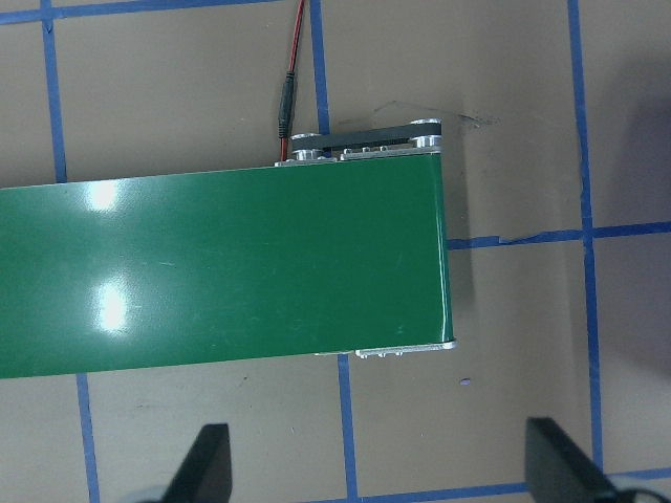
(1) Give me the range from the camera to the surface at x=430, y=289.
Solution: 0.385 m
(2) How far are the surface at x=382, y=335 and the surface at x=454, y=298 from each other?
Solution: 0.102 m
(3) How far does the camera sit from the surface at x=262, y=46?
Solution: 0.437 m
(4) So how far away from us is the surface at x=78, y=109 in this picture?
Solution: 0.437 m
(5) Say the depth of the surface at x=622, y=332.
Solution: 0.459 m
(6) How far apart are the surface at x=622, y=332 and the surface at x=548, y=354 in real space, point to point?
Solution: 0.073 m
